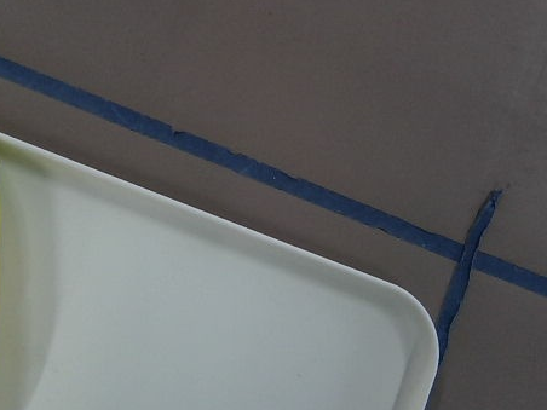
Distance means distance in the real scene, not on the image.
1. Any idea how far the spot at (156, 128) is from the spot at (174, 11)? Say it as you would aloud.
Six centimetres.
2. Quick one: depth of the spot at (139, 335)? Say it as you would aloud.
Twenty-seven centimetres.
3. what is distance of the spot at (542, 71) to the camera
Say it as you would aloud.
Thirty-one centimetres.
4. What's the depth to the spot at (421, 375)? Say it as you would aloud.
Twenty-eight centimetres.
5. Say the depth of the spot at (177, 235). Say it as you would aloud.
Twenty-eight centimetres.
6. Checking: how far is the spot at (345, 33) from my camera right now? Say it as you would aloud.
Thirty-one centimetres.
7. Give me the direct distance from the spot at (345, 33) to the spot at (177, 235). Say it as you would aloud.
Fourteen centimetres.
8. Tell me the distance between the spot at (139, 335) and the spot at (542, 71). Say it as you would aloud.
Twenty-six centimetres.
